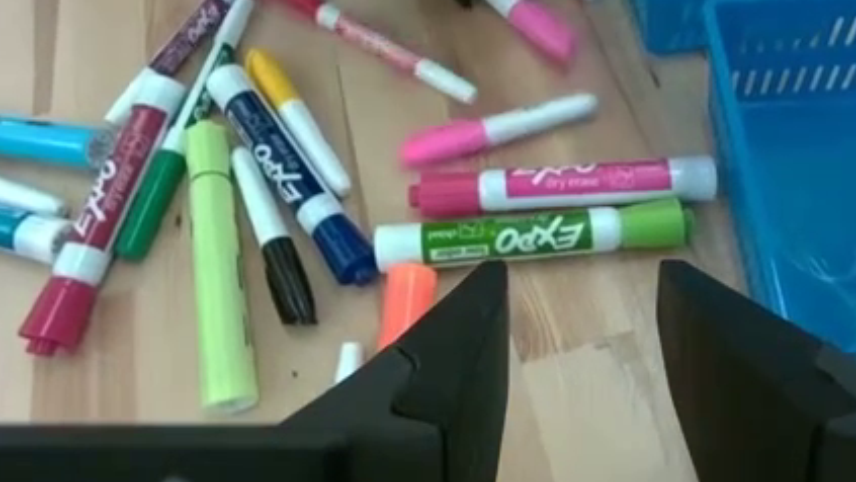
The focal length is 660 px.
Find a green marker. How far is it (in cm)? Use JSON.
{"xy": [650, 225], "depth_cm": 24.8}
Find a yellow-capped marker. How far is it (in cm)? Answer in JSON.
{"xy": [272, 84], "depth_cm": 29.1}
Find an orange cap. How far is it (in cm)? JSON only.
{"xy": [411, 278], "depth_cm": 24.2}
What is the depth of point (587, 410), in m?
0.231
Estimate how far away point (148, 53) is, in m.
0.315
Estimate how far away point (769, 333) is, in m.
0.077
